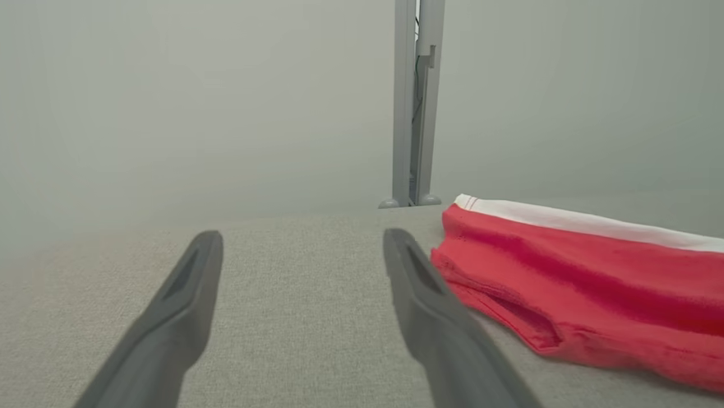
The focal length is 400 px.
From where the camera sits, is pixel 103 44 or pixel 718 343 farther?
pixel 103 44

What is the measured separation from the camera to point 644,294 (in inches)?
10.53

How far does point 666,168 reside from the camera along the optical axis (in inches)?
30.91

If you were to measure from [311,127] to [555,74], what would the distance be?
40.5cm

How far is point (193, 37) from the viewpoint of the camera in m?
0.598

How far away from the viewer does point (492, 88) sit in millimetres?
696

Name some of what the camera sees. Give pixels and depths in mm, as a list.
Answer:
- garment [646,310]: 266 mm

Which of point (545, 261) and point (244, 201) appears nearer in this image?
point (545, 261)

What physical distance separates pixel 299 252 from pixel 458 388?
0.310 meters

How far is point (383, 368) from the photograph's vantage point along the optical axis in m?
0.244

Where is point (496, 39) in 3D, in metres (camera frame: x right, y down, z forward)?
(0.209, -0.258, 0.665)

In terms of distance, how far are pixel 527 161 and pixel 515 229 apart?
448 mm

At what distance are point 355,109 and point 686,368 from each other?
544 millimetres

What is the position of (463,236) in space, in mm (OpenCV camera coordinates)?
(87, 29, 367)

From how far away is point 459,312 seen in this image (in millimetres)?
80

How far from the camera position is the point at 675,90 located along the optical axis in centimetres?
72.4

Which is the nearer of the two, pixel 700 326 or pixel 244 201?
pixel 700 326

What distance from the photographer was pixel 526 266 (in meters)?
0.326
